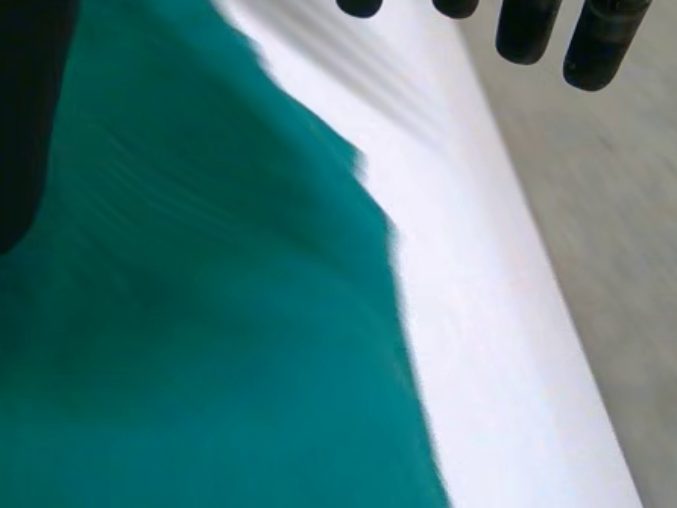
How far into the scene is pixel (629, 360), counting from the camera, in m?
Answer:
Somewhere near 0.562 m.
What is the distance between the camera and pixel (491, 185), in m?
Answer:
Its depth is about 0.584 m.
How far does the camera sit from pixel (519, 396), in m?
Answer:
It's about 0.420 m away.
